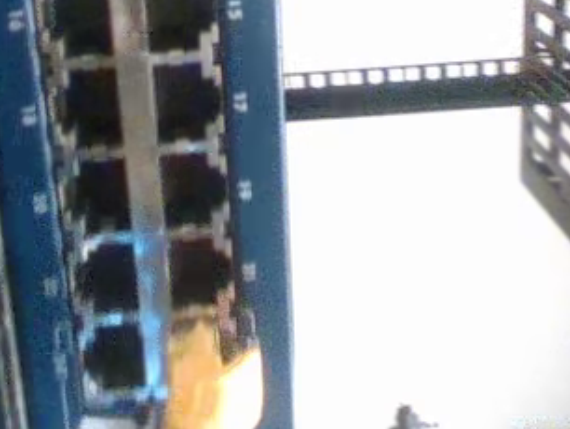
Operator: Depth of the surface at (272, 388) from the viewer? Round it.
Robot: Close to 0.19 metres.
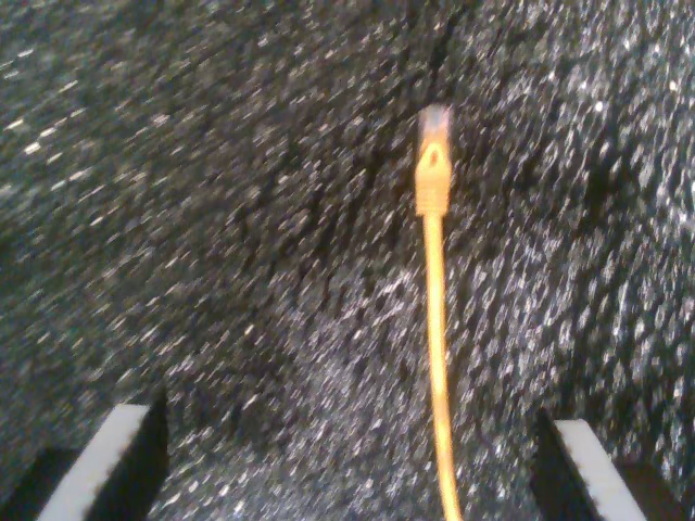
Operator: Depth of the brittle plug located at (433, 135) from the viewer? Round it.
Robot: Close to 0.23 metres.
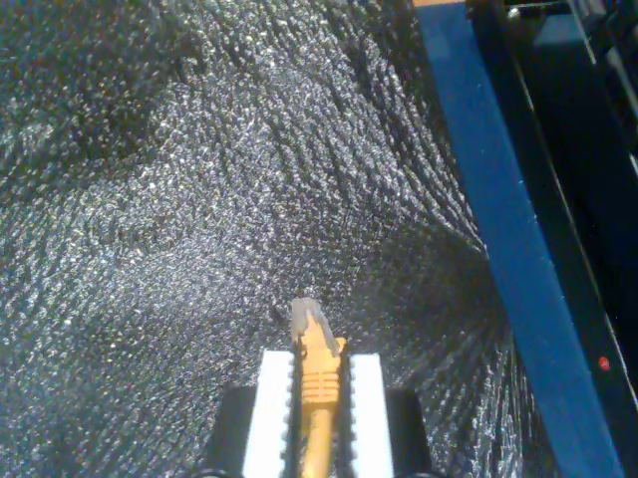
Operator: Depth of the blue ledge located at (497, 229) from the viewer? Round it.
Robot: Close to 0.52 metres.
